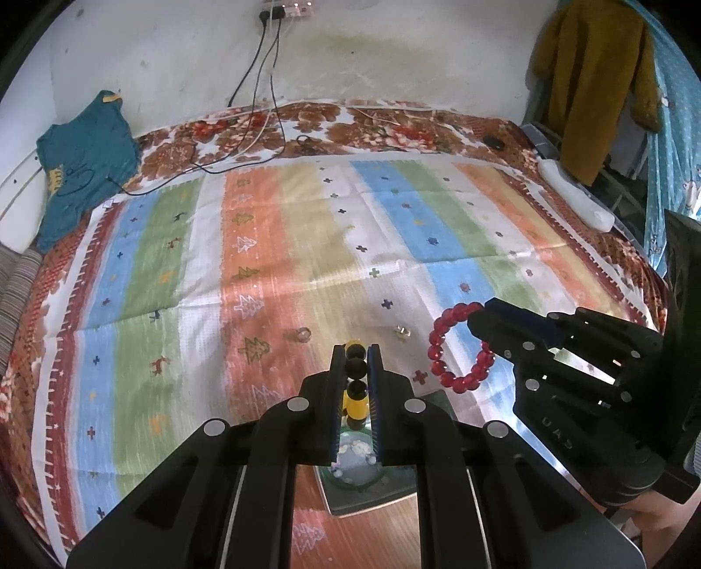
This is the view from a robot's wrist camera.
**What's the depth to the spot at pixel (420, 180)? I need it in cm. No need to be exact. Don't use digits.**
sixty-four centimetres

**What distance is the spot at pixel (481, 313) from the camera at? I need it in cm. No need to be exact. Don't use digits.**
fifteen centimetres

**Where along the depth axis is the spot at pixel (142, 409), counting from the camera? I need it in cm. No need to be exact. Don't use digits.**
twenty-three centimetres

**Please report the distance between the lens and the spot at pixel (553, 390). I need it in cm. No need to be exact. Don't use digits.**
nine centimetres

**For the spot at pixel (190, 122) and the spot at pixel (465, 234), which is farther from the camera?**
the spot at pixel (190, 122)

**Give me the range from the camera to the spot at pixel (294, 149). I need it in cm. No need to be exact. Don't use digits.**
sixty-seven centimetres

